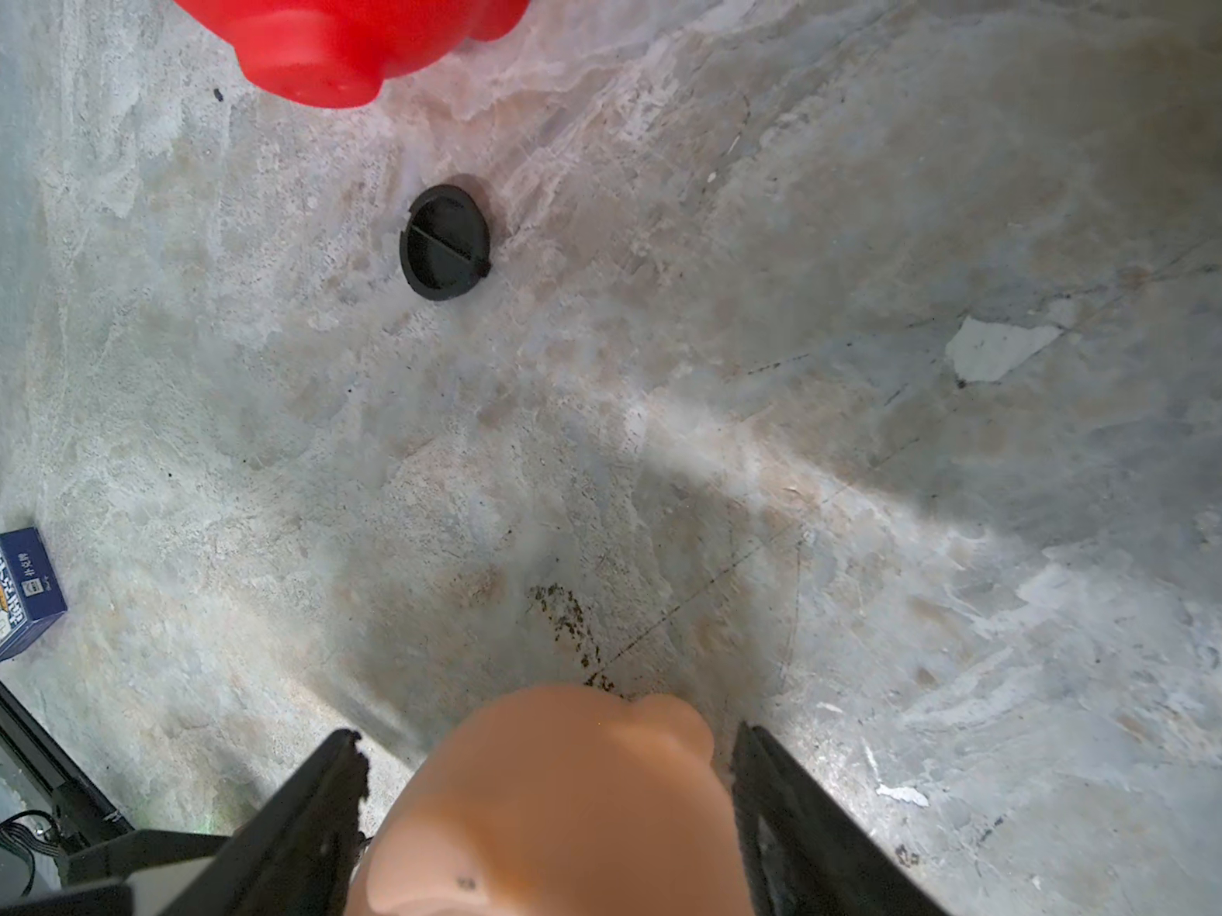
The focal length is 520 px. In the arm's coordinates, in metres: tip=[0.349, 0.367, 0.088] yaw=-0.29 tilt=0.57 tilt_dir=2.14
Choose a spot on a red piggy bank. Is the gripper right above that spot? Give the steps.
Red piggy bank: at (316, 50)
Spot straight below the gripper: (650, 603)
Gap right in the image ≈ -0.067 m
Gap up in the image ≈ 0.138 m
Image right, in the arm's axes = (cos(yaw), sin(yaw)) = (cos(-0.29), sin(-0.29)) = (0.958, -0.286)
Image up, in the arm's axes = (-sin(yaw), cos(yaw)) = (0.286, 0.958)
Move = gap right · image right + gap up · image up = -0.067 · (0.958, -0.286) + 0.138 · (0.286, 0.958) = (-0.025, 0.151) m
New position = tip + move = (0.349, 0.367) + (-0.025, 0.151) = (0.324, 0.518) m
Length of the move = √((-0.025)² + 0.151²) = 0.153 m
Lined up (within 0.02 m)? 0.153 ≥ 0.02, so no
